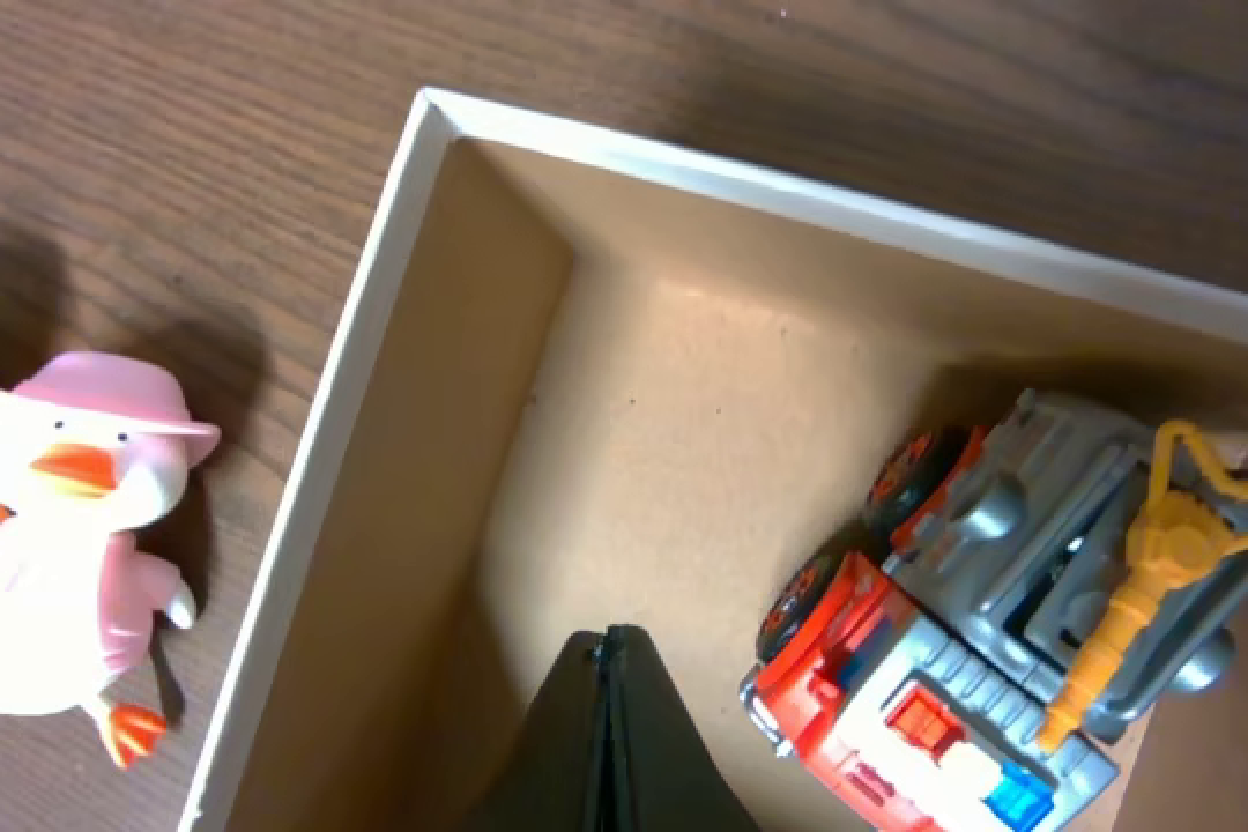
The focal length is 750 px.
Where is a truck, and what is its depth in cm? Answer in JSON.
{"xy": [971, 643], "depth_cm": 13.1}
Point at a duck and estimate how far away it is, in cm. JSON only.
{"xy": [52, 590], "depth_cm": 20.6}
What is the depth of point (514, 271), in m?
0.178
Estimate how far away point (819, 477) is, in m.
0.204
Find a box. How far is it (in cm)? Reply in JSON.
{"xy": [659, 327], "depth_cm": 21.5}
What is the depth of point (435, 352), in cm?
15.4
